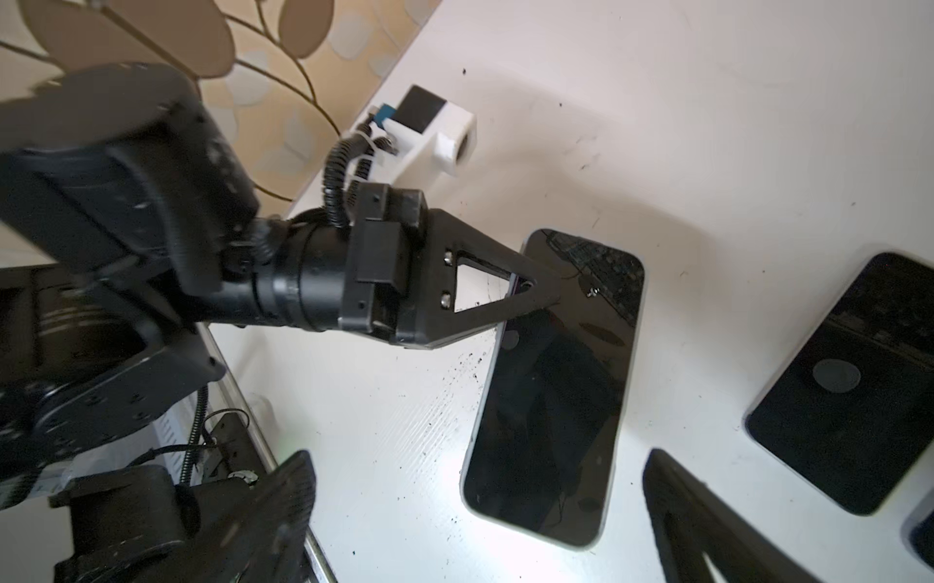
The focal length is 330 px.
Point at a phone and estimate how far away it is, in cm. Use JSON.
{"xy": [551, 389], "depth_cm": 17.4}
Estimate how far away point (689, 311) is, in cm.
25.5
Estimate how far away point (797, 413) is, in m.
0.213
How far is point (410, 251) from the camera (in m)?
0.163
